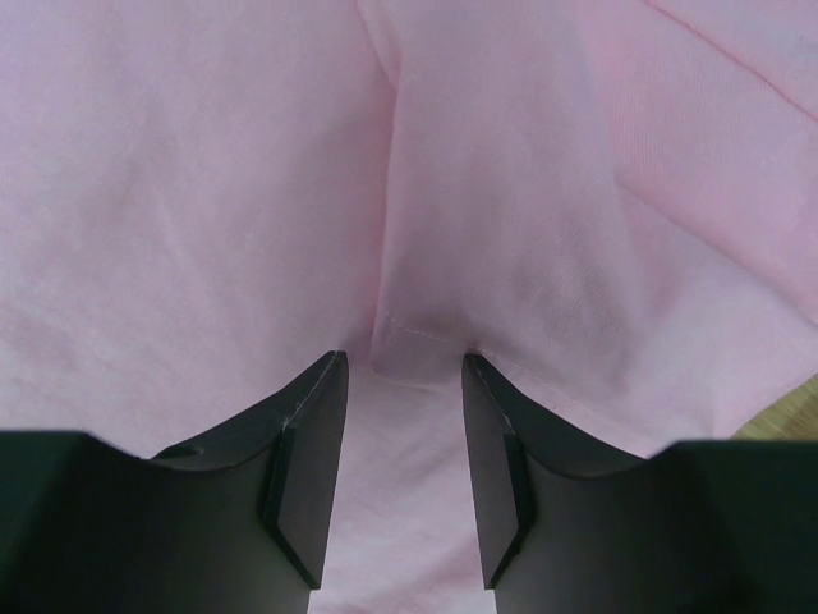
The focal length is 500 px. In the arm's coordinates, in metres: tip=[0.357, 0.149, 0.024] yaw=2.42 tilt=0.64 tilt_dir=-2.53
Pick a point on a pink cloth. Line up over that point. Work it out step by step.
Pink cloth: pixel (566, 191)
Spot straight below the gripper: (398, 358)
Offset right in the picture ≈ 0.050 m
Offset up in the picture ≈ 0.051 m
Picture right, in the arm's axes = (cos(yaw), sin(yaw)) = (cos(2.42), sin(2.42)) = (-0.751, 0.661)
Picture up, in the arm's axes = (-sin(yaw), cos(yaw)) = (-0.661, -0.751)
Move = offset right × picture right + offset up × picture up = 0.050 × (-0.751, 0.661) + 0.051 × (-0.661, -0.751) = (-0.071, -0.005) m
Goal = tip + move = (0.357, 0.149) + (-0.071, -0.005) = (0.286, 0.144) m
Distance to move = √((-0.071)² + (-0.005)²) = 0.071 m
Lined up before the move (within 0.02 m)? 0.071 ≥ 0.02, so no
